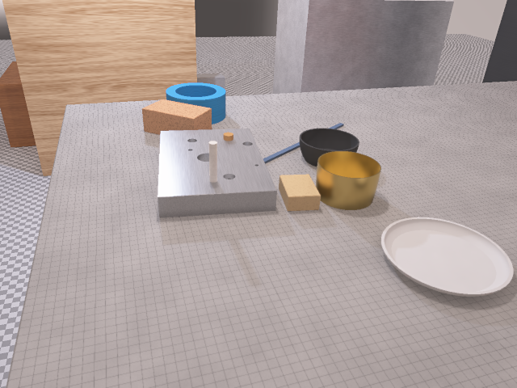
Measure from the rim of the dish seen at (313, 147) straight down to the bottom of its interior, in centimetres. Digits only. 3.1
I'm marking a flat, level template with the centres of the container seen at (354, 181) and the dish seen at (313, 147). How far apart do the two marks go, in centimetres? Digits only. 11.4
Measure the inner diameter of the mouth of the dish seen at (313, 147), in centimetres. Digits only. 8.6
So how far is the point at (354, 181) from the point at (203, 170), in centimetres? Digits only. 19.2
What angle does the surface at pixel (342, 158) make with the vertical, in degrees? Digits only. 1
